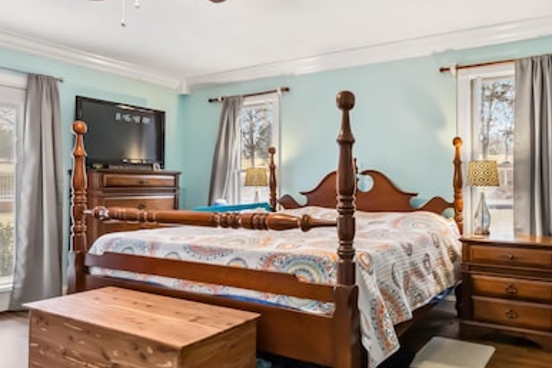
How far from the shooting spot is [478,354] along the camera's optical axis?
9.23ft

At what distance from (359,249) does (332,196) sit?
7.69 feet

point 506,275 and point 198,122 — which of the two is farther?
point 198,122

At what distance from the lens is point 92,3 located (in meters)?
3.61

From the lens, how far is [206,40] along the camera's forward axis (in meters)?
4.35

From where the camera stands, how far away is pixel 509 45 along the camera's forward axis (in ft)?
12.1

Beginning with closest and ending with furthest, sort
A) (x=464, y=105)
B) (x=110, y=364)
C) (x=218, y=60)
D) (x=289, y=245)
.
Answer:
(x=110, y=364)
(x=289, y=245)
(x=464, y=105)
(x=218, y=60)

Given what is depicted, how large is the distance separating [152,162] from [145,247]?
2.90 meters

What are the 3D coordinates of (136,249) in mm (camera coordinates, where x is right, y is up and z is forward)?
(-814, -398, 2722)

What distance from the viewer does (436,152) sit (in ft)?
13.3

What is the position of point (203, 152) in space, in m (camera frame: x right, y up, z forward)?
(-0.89, 0.38, 5.81)

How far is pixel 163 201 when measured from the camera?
16.6ft

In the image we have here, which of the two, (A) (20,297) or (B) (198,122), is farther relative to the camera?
(B) (198,122)

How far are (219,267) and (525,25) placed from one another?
3160mm

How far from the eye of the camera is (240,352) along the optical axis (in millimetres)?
1978

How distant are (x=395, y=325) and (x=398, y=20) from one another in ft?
8.32

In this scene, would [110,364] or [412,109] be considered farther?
[412,109]

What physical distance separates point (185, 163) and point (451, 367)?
4278 mm

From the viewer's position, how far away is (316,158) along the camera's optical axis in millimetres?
4810

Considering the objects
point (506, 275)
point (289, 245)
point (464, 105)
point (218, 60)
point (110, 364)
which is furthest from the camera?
point (218, 60)

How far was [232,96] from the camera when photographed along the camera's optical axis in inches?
214

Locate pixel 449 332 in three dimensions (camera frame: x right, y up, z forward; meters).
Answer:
(1.37, -1.17, 3.30)

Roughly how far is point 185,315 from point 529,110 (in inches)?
122
